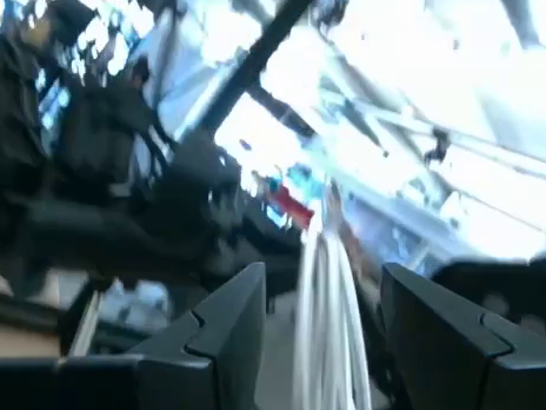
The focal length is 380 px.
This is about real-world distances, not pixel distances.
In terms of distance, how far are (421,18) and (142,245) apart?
355.3 cm

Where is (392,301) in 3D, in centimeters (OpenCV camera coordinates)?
(3.0, 2.4, 9.5)

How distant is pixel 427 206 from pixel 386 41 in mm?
2228

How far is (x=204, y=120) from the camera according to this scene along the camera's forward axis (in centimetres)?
64.2

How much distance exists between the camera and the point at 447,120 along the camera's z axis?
3.94 meters

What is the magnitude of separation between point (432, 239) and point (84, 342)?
482.5 centimetres

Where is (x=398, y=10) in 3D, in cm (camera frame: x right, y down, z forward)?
(108.4, -168.0, 325.0)

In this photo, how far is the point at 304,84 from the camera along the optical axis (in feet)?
15.41

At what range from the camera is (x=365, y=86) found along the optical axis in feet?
14.37

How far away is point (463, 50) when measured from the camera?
3085 mm

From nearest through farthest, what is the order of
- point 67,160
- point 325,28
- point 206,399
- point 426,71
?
point 206,399 → point 67,160 → point 426,71 → point 325,28

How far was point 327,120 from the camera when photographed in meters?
4.94

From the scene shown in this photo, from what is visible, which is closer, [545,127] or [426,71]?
[545,127]

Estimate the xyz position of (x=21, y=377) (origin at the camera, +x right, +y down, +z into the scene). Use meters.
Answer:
(-0.024, 0.016, 0.037)

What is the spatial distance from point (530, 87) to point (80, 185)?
3500 mm

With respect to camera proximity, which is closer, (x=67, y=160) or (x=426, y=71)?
(x=67, y=160)

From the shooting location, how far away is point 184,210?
0.823 feet

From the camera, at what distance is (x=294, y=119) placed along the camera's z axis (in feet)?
16.51

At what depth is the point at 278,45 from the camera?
0.62 m

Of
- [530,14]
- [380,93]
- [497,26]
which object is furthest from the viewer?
[380,93]

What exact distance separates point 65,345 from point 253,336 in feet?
2.42

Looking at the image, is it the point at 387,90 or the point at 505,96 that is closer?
the point at 505,96

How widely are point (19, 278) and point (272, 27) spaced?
0.52 meters
